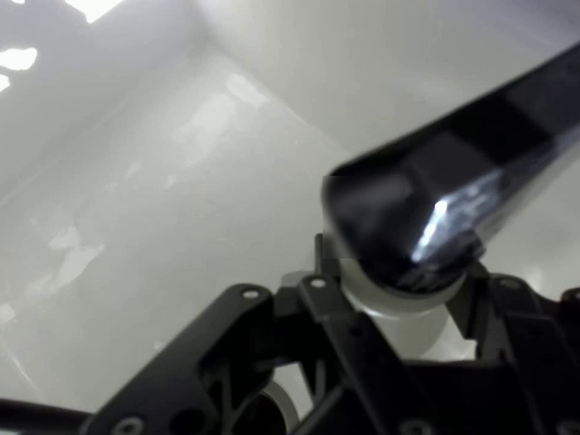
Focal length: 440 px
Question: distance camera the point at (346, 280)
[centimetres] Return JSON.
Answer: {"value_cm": 14.5}

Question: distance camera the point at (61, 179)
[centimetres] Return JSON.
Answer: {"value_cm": 51.1}

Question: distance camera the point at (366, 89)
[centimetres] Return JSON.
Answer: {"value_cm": 35.7}

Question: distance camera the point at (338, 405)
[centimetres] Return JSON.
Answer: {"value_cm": 8.3}

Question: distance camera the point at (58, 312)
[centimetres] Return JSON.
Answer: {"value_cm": 46.2}

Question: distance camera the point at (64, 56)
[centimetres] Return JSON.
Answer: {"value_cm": 45.8}

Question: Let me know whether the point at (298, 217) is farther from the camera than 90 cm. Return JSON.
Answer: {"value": false}

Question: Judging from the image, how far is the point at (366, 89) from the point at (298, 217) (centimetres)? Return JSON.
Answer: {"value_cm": 16.0}

